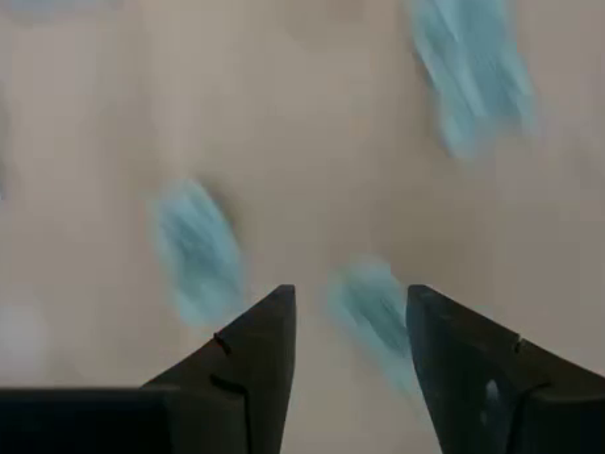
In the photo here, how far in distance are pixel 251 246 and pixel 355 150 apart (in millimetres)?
52

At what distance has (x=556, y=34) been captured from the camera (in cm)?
12.5

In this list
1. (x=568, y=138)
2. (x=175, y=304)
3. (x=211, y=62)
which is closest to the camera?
(x=568, y=138)

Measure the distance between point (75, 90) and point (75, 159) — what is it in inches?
1.07

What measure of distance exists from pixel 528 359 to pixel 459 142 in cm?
8.6

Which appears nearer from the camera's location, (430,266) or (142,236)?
(430,266)

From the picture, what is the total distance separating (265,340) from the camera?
0.073 meters

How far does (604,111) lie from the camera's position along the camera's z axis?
0.410ft

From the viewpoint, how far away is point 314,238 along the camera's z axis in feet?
0.506

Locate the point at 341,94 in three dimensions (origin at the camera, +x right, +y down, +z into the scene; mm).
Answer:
(13, -45, 143)

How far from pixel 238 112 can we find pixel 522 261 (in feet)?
0.359

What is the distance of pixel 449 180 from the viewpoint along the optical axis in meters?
0.139

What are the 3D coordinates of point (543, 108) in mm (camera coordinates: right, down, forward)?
(74, -36, 129)

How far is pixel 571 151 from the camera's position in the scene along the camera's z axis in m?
0.129

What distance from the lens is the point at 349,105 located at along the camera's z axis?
0.143 metres

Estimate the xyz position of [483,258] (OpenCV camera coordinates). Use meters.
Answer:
(0.060, 0.011, 0.141)

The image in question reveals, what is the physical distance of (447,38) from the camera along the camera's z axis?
0.426 feet

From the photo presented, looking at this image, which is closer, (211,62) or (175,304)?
(211,62)

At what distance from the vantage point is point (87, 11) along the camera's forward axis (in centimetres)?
16.0

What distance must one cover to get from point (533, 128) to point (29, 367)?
0.233 m

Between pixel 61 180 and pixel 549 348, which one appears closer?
pixel 549 348

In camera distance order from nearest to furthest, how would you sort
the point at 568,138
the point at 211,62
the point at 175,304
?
1. the point at 568,138
2. the point at 211,62
3. the point at 175,304

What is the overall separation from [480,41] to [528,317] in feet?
0.296
